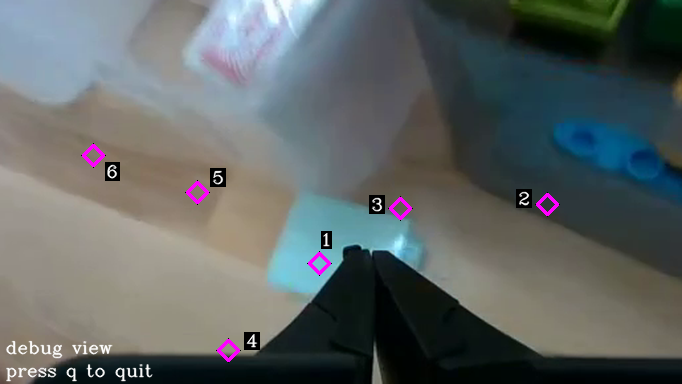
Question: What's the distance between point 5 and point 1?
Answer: 67 mm

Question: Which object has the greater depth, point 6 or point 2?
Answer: point 6

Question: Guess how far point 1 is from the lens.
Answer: 139 mm

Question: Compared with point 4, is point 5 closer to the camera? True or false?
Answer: false

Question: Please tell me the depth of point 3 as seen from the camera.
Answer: 153 mm

